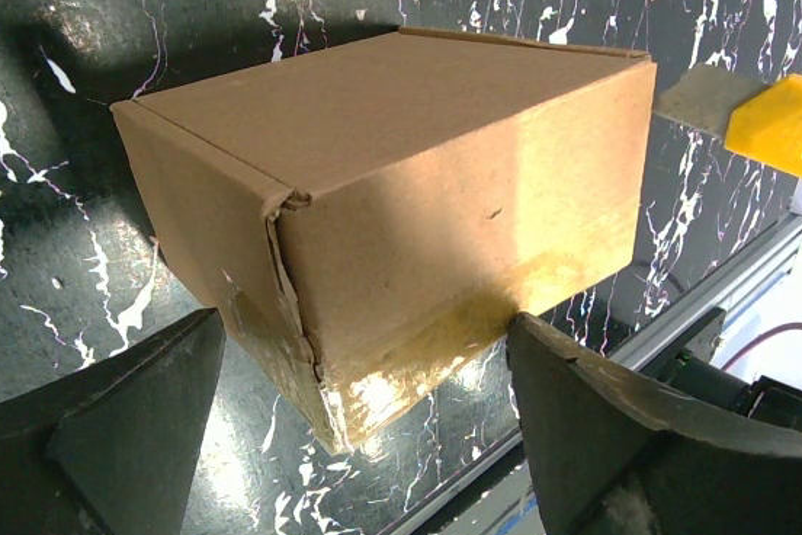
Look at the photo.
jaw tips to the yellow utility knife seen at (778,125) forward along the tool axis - 1.0 inches
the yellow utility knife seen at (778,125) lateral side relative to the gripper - right
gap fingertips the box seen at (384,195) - 2.1 inches
